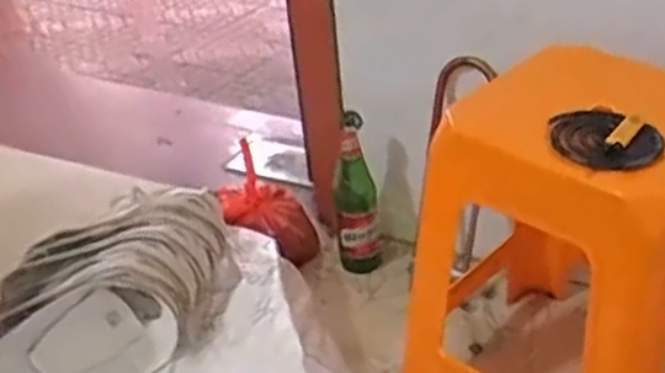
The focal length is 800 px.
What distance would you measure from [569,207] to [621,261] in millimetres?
81

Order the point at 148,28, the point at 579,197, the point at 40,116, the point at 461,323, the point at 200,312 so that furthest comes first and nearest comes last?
the point at 148,28 > the point at 40,116 > the point at 461,323 > the point at 200,312 > the point at 579,197

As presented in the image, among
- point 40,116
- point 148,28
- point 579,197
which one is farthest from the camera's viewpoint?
point 148,28

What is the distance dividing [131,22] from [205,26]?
230 mm

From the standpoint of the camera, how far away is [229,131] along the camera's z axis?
75.98 inches

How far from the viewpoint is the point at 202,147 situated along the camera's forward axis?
1927mm

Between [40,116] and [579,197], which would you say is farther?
[40,116]

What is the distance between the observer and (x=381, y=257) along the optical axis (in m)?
1.425

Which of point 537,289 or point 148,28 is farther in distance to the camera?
point 148,28

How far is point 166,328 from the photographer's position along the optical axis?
1212 millimetres

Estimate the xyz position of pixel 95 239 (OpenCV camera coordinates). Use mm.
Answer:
(-331, 81, 1251)

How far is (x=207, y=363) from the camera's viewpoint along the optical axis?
1.149 m

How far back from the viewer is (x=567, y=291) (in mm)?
1344

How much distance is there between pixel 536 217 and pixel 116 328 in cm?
64.3

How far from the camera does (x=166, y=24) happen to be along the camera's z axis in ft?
8.842

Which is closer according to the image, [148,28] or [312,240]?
[312,240]

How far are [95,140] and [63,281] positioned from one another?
945mm

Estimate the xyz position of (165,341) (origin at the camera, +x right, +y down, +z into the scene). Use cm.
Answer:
(-23.4, 22.6, 121.2)

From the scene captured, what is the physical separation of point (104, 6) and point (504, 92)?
2.204 meters

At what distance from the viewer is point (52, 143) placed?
2.087 m

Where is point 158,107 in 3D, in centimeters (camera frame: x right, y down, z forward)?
(-39.4, -17.7, 205.2)

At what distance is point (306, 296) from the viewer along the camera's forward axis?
4.389 ft

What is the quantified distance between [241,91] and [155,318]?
3.560ft
